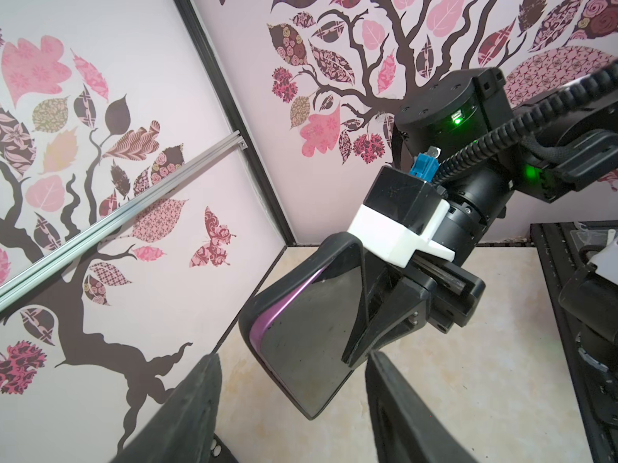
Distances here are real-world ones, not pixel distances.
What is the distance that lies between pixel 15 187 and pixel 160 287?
1.097ft

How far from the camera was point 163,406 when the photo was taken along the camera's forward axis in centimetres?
6.8

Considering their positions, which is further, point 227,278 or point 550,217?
point 227,278

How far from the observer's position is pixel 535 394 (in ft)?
1.382

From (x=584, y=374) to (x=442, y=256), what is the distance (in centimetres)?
42.1

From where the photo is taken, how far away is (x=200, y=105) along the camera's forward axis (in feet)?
2.438

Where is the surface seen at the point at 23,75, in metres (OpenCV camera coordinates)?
(-0.518, -0.265, 0.422)

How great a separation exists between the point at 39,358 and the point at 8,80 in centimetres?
46.9

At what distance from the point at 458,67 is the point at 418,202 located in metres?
0.567

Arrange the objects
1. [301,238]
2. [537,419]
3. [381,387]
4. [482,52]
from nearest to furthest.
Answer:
[381,387], [537,419], [482,52], [301,238]

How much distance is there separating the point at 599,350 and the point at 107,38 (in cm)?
103.9

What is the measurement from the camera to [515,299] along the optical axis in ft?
1.775

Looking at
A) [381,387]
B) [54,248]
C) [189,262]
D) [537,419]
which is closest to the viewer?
[381,387]

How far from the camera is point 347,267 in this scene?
0.138 metres

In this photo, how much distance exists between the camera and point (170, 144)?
0.662 metres

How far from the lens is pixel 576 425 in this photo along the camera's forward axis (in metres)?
0.383

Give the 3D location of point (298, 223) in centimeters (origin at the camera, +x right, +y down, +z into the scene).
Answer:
(-4.3, -3.1, 100.4)

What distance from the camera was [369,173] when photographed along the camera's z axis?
0.762 metres

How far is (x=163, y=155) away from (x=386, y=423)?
0.736 m

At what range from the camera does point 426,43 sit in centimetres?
54.3

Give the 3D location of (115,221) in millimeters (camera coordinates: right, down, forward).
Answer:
(-420, -20, 530)

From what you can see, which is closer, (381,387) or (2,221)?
(381,387)

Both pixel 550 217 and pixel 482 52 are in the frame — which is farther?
pixel 550 217
